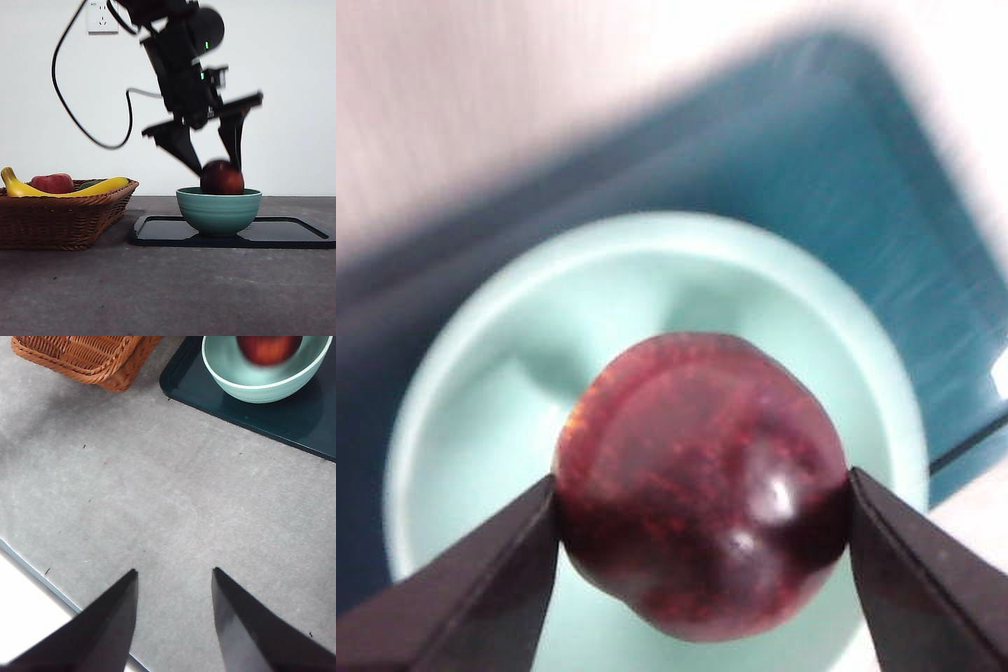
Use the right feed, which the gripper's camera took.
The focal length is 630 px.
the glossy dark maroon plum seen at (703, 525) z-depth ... 10.0 centimetres.
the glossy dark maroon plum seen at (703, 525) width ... 5.4 centimetres.
